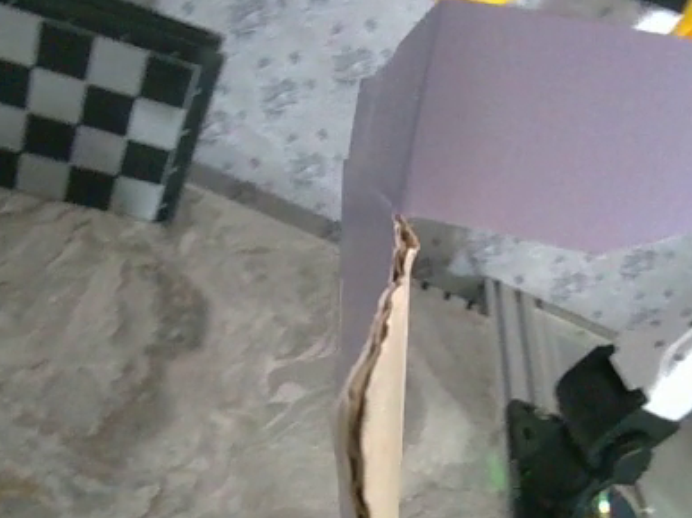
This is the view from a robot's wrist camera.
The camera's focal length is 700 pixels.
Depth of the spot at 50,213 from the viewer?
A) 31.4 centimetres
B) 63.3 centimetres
B
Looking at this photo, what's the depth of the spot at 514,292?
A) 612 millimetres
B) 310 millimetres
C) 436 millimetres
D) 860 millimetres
D
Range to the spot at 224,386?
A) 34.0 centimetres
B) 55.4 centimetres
B
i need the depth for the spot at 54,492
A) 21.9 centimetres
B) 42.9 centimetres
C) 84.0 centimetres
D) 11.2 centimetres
B
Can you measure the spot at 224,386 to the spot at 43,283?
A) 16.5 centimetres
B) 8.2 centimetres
A
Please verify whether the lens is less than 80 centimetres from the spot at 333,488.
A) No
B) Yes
B
